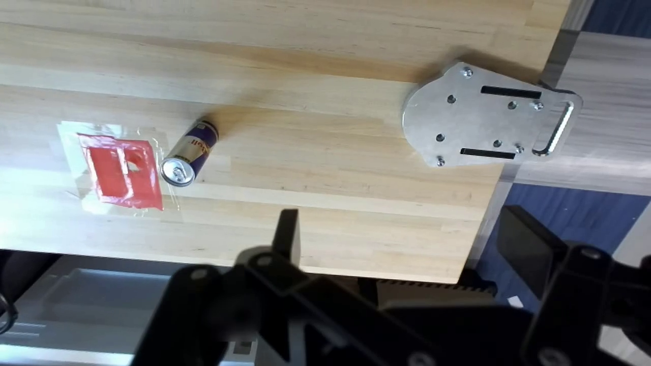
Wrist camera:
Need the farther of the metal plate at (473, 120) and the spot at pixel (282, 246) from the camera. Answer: the metal plate at (473, 120)
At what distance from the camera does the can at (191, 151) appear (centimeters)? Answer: That's 54.4 centimeters.
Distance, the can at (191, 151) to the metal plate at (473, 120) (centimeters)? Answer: Just about 44.9 centimeters.
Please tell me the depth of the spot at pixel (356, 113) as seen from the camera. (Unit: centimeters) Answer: Somewhere near 62.7 centimeters.
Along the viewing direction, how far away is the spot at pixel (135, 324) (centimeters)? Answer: It's about 138.5 centimeters away.
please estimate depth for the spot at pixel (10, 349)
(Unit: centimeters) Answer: 127.0 centimeters, roughly.
